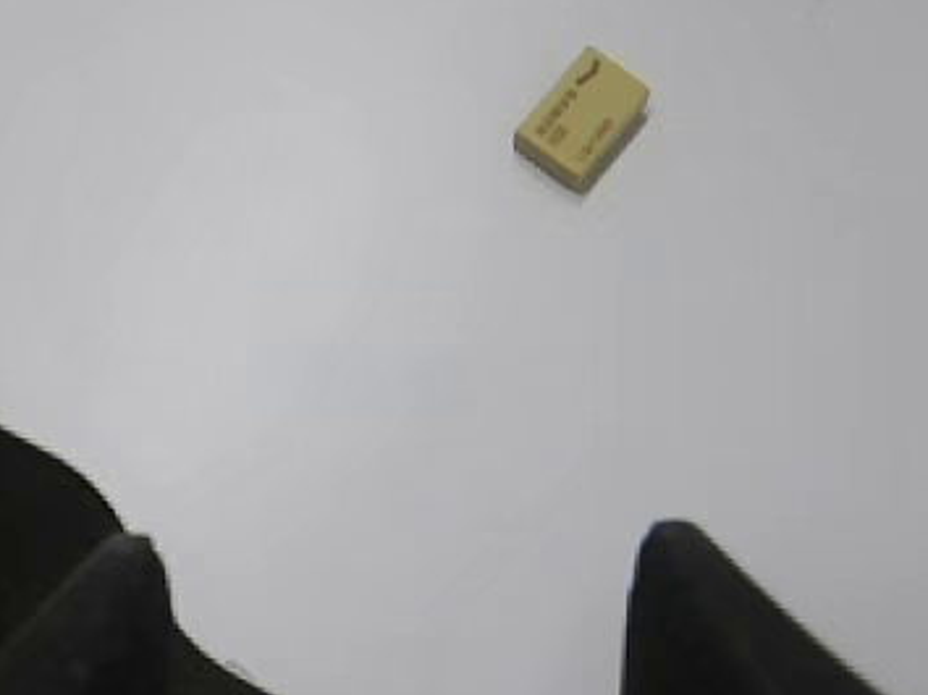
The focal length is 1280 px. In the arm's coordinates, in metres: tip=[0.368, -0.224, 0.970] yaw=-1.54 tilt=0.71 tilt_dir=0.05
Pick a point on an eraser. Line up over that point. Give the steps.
Eraser: pixel (585, 121)
Where the gripper would land: (408, 691)
Offset right in the picture ≈ 0.047 m
Offset up in the picture ≈ 0.141 m
Picture right, in the arm's axes = (cos(yaw), sin(yaw)) = (cos(-1.54), sin(-1.54)) = (0.031, -1.000)
Picture up, in the arm's axes = (-sin(yaw), cos(yaw)) = (1.000, 0.031)
Move = offset right × picture right + offset up × picture up = 0.047 × (0.031, -1.000) + 0.141 × (1.000, 0.031) = (0.142, -0.043) m
New position = tip + move = (0.368, -0.224) + (0.142, -0.043) = (0.510, -0.267) m
Length of the move = √(0.142² + (-0.043)²) = 0.148 m
Already lined up (within 0.02 m)? 0.148 ≥ 0.02, so no
